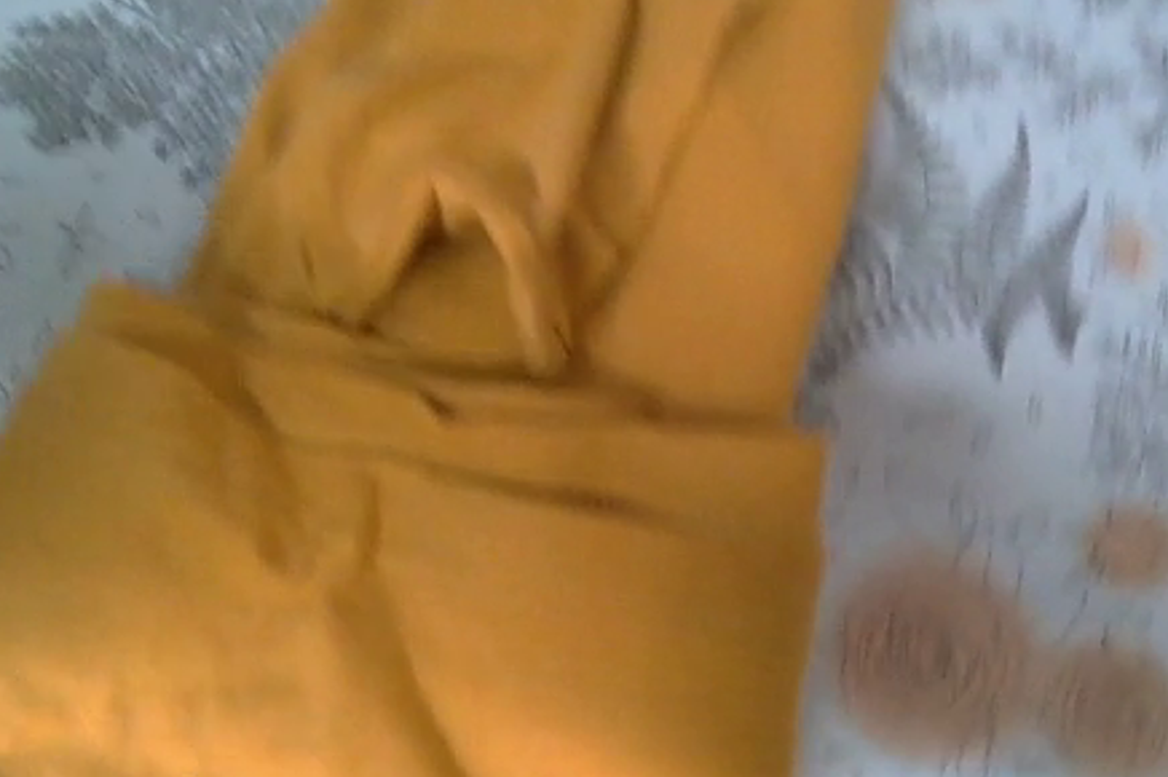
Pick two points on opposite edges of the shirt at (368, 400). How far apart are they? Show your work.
Physical size ≈ 14.9 cm
Opposite edges: (52, 355), (821, 466)
Size in the image = √((821 - 52)² + (466 - 355)²) = 777 px
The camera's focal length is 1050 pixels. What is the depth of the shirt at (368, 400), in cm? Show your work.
Depth = focal length · physical size / size in the image = 1050 · 14.9 / 777 = 20.1 cm
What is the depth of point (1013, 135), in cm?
28.7
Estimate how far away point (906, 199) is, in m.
0.28
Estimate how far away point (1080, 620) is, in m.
0.24
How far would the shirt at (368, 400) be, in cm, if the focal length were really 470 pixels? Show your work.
Depth = focal length · physical size / size in the image = 470 · 14.9 / 777 = 9.0 cm
